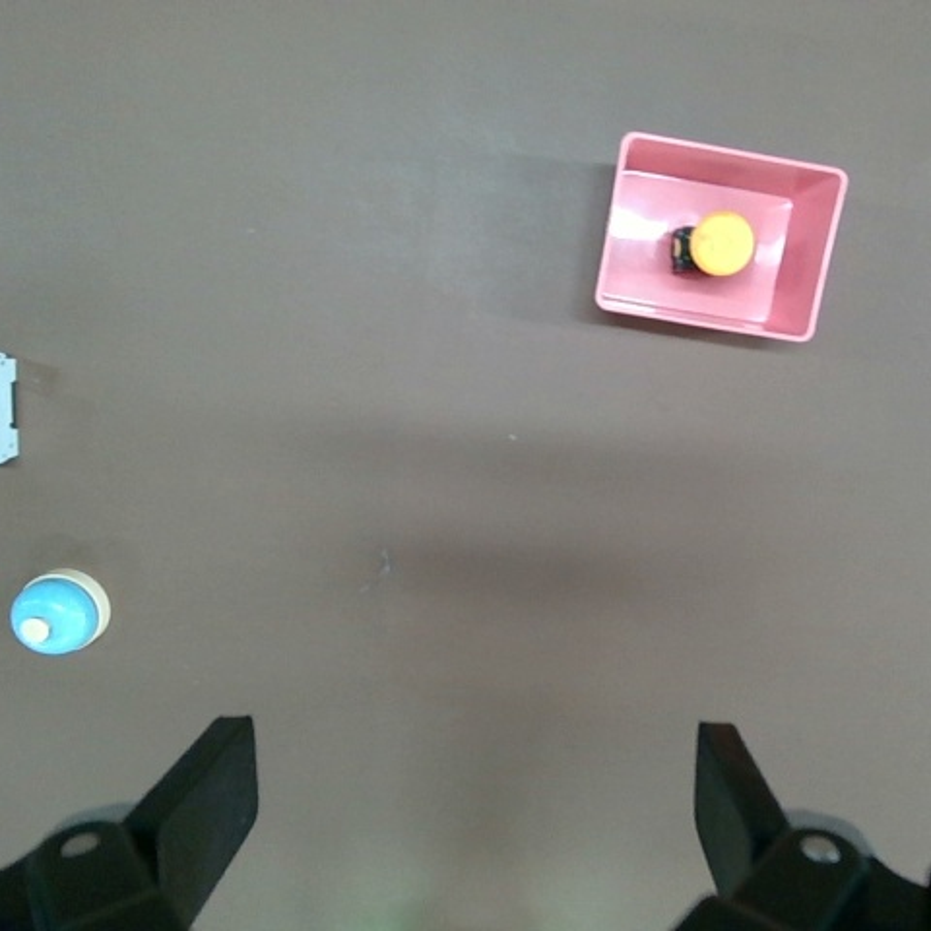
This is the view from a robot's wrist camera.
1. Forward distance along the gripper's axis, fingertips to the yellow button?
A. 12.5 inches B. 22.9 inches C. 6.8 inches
A
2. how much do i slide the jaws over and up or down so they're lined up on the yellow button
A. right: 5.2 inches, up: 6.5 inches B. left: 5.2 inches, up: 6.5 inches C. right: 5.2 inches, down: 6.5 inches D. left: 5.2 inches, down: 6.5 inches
A
